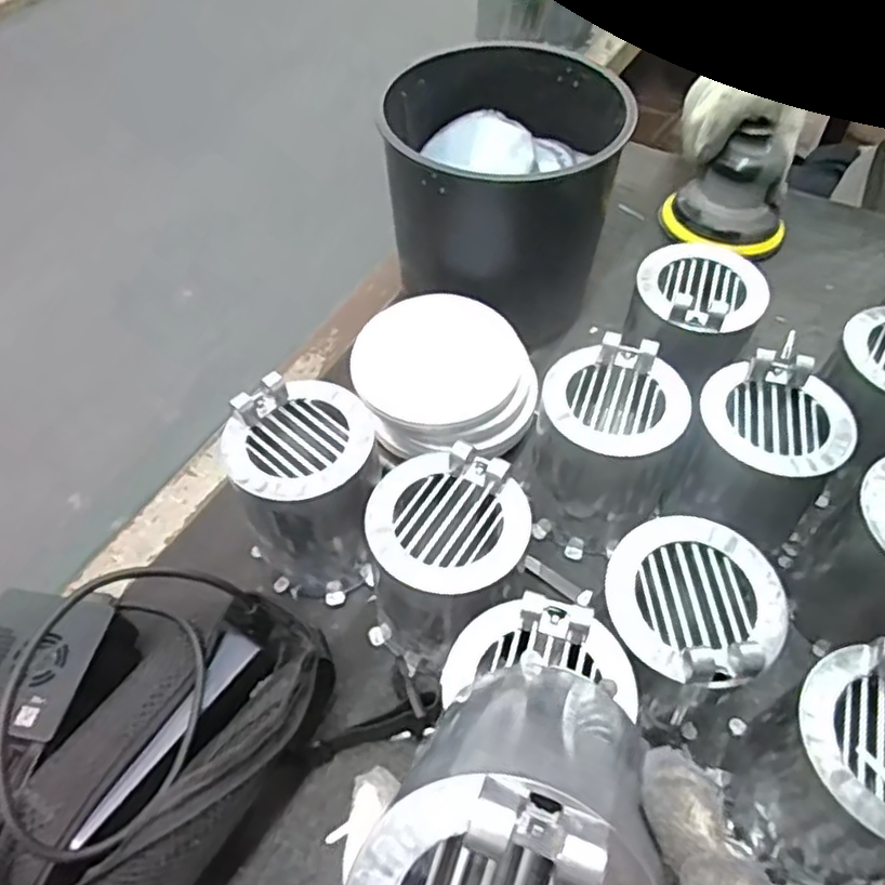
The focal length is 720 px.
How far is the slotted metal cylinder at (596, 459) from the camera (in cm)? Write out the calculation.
Edge pixels: (650, 341), (565, 556)
Physical size ≈ 15.1 cm
Size in pixels = √((650 − 565)² + (556 − 341)²) = 231 px
Distance = focal length × physical size / size in pixels = 720 × 15.1 / 231 = 47.1 cm
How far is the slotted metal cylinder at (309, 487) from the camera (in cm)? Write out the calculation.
Edge pixels: (302, 380), (304, 595)
Physical size ≈ 13.5 cm
Size in pixels = √((304 − 302)² + (595 − 380)²) = 215 px
Distance = focal length × physical size / size in pixels = 720 × 13.5 / 215 = 45.2 cm
